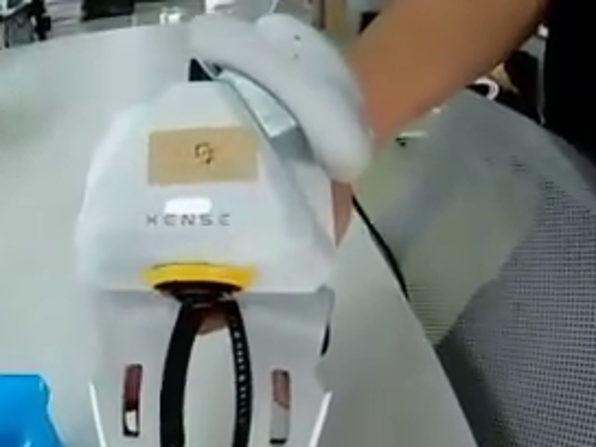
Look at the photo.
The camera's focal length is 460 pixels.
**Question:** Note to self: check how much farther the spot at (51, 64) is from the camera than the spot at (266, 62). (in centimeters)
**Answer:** 96.3cm

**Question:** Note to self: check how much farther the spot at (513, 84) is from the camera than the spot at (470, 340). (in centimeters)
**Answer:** 170.8cm

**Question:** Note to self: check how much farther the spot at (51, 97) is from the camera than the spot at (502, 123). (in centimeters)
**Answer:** 45.1cm

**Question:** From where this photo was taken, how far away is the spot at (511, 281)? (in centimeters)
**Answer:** 31.3cm

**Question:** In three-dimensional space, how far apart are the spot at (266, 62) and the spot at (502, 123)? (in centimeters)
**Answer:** 29.0cm

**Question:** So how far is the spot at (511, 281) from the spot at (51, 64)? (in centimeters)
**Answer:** 120.1cm

